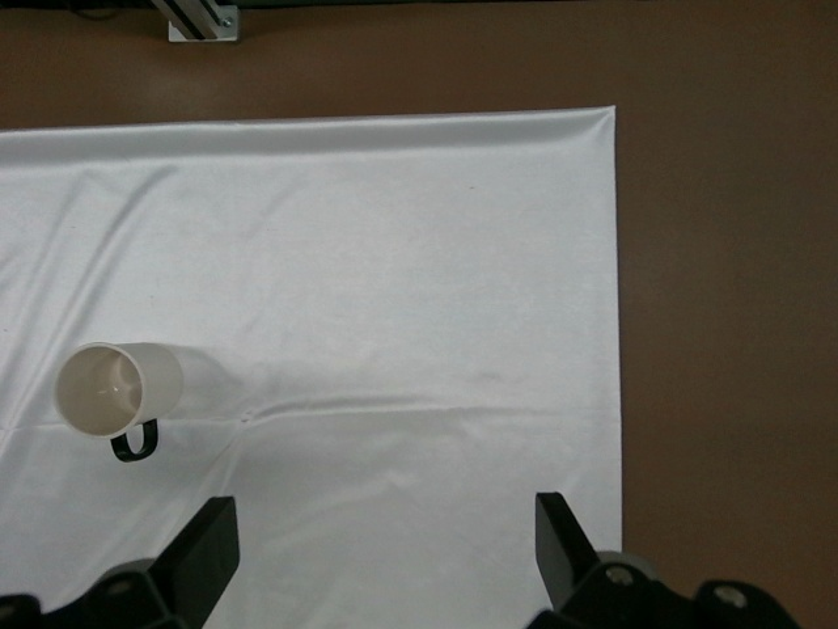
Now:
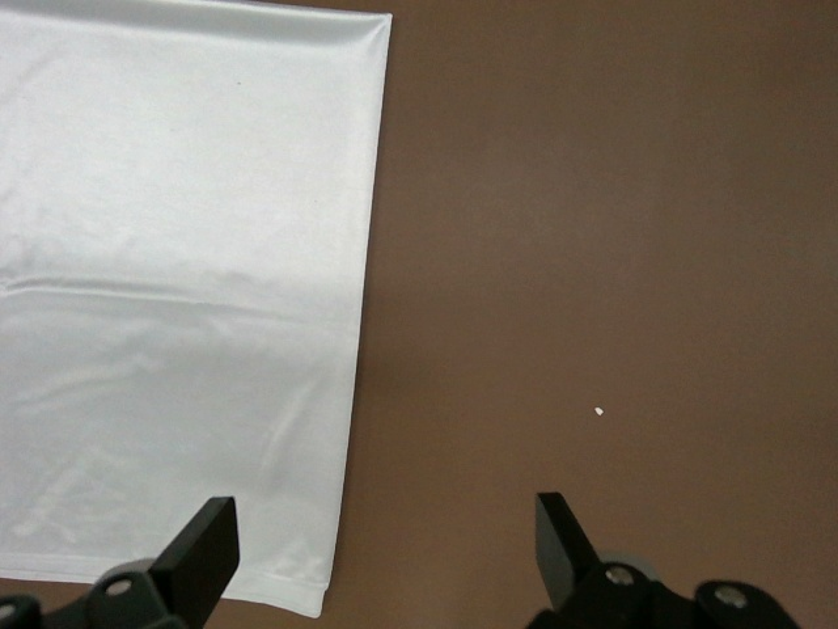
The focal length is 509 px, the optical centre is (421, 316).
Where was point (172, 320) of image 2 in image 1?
[422, 430]
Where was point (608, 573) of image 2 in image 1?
on the gripper
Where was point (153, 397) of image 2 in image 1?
[408, 514]
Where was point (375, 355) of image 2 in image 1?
[638, 440]
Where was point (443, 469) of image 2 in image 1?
[727, 557]
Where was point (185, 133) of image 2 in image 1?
[423, 241]
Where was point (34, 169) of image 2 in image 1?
[277, 296]
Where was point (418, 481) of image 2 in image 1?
[701, 573]
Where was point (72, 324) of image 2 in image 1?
[319, 446]
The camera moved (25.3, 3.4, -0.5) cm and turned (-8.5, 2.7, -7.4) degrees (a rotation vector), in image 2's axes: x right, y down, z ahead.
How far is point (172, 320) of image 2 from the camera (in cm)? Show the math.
Match in image 1: (422, 430)
Lens distortion: small
Without the rotation = (422, 430) rotated by (8.5, -2.7, 7.4) degrees = (389, 351)
Disparity in x = 389 − 172 = 217 px
Pixels from centre = 389 − 421 = -32 px
Depth = (focal length × move right − pixels from centre × move ahead) / disparity = (509 × 25.3 − (-32) × (-0.5)) / 217 = (12877.7 − 16) / 217 = 12861.7 / 217 = 59.3 cm
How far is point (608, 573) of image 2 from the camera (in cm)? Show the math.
Match in image 1: it moves with the camera, so can't triangulate
Depth by eye ≈ 10.5 cm
